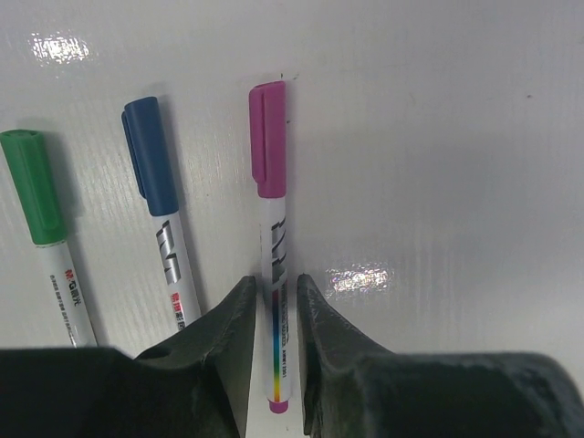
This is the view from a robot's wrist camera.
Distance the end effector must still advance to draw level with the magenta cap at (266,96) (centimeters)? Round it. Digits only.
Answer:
3
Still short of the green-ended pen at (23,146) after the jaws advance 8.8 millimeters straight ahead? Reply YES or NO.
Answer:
YES
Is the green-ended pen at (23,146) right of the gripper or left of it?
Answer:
left
